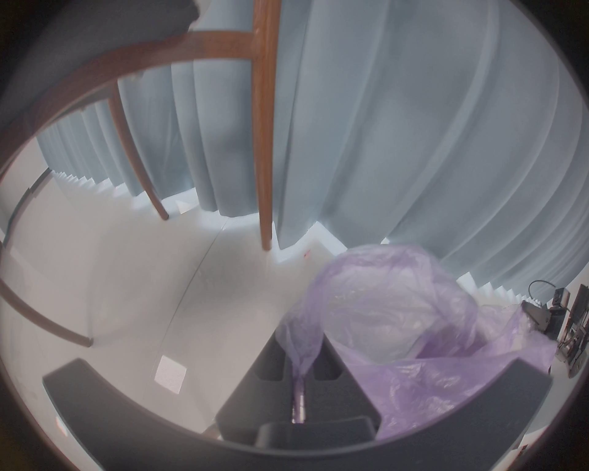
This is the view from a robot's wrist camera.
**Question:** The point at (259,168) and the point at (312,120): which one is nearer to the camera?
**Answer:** point at (312,120)

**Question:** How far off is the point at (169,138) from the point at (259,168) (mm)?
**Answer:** 366

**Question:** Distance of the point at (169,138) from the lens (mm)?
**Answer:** 332

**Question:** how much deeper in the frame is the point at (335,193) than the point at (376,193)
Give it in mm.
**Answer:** 82

